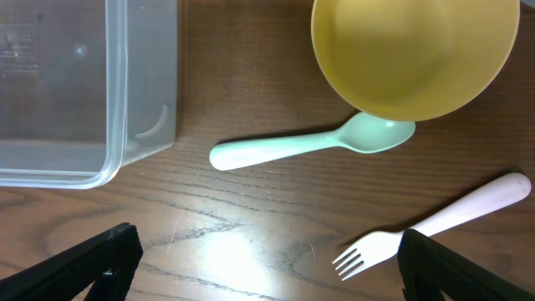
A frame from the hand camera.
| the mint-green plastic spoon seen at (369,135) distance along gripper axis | 12.3 centimetres |
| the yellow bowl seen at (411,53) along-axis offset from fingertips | 14.5 centimetres |
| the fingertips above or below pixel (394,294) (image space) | Above |
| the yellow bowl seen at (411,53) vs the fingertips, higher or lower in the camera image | Higher |
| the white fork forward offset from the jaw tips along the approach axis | 10.2 centimetres |
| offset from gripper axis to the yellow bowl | Right 11.0 centimetres; up 5.2 centimetres |
